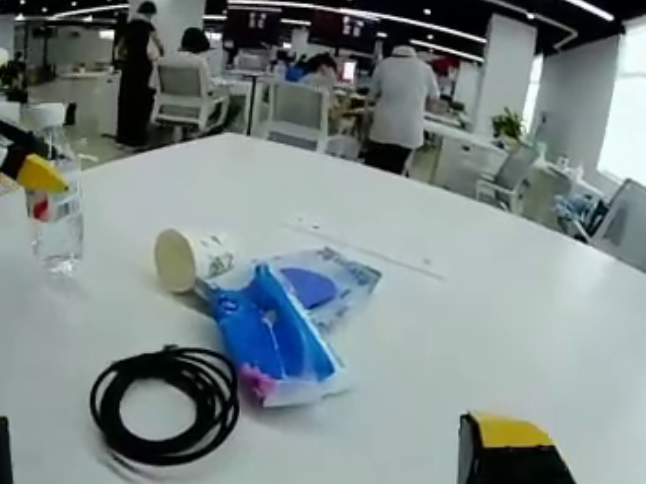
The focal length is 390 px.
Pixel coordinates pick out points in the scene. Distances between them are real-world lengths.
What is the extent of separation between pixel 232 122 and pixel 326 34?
3.947 feet

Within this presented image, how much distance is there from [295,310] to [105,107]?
15.374ft

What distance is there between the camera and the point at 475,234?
845 mm

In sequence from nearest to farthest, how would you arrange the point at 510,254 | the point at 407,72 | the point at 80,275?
the point at 80,275 < the point at 510,254 < the point at 407,72

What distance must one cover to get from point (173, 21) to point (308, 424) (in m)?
6.323

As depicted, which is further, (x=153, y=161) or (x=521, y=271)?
(x=153, y=161)

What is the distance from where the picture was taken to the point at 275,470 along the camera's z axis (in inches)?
9.64

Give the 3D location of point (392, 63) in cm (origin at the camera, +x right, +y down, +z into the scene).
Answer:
(54.3, -123.7, 251.8)

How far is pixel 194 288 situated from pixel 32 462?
25.2cm

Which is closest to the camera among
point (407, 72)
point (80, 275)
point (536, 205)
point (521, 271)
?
point (80, 275)

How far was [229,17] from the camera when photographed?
3371 millimetres

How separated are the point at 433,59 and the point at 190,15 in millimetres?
3864

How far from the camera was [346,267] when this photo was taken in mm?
515

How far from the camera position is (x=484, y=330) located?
1.593ft

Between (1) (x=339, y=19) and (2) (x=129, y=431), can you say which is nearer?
(2) (x=129, y=431)

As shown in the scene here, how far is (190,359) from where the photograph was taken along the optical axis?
308 millimetres

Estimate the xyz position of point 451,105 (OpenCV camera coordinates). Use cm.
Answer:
(209.1, -208.0, 560.9)

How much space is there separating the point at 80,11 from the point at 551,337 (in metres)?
7.083

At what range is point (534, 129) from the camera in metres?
4.932

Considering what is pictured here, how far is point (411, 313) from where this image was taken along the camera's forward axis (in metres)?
0.485

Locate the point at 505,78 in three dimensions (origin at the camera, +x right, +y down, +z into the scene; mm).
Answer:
(2752, -2303, 4848)

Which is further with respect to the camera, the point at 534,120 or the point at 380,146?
the point at 534,120

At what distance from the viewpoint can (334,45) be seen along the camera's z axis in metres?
3.126
